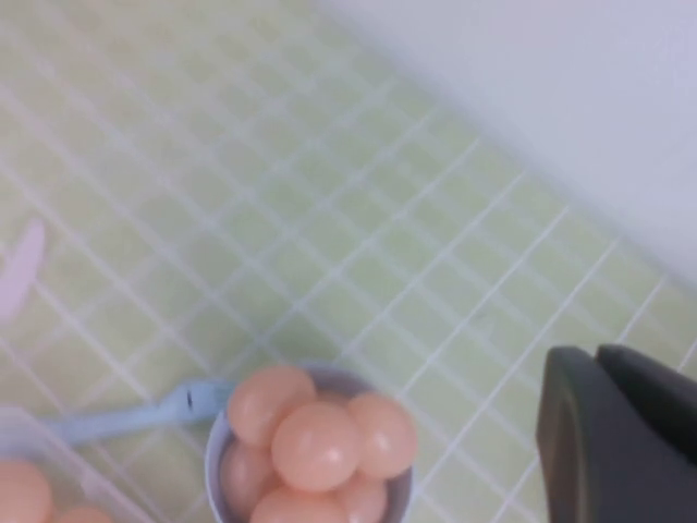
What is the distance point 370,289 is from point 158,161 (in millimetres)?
200

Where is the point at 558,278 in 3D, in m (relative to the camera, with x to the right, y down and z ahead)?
(0.177, 0.008, 0.536)

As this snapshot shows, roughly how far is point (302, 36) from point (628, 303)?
38.3cm

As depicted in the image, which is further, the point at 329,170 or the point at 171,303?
the point at 329,170

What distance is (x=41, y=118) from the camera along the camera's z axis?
0.537 meters

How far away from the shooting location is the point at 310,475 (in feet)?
1.112

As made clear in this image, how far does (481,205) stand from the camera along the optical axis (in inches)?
22.19

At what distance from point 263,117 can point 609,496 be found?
53.8cm

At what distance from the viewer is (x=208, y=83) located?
0.586 metres

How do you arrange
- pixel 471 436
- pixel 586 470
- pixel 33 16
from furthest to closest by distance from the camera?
pixel 33 16 > pixel 471 436 > pixel 586 470

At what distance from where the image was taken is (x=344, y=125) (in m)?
0.586

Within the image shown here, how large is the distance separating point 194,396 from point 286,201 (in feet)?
0.593

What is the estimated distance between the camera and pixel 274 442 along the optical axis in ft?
1.158

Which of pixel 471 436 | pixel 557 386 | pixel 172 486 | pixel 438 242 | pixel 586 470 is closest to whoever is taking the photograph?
pixel 586 470

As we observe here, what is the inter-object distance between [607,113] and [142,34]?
40.9 centimetres

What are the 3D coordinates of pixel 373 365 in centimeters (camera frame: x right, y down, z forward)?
(2.4, 6.9, 46.8)

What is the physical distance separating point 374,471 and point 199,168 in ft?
0.949

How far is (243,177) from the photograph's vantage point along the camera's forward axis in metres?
0.538

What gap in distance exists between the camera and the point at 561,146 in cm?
56.6

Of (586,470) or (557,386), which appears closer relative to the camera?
(586,470)

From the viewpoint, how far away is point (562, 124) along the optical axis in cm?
55.4

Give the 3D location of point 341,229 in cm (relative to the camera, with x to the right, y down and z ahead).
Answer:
(0.1, -3.2, 52.7)

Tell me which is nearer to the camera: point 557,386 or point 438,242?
point 557,386
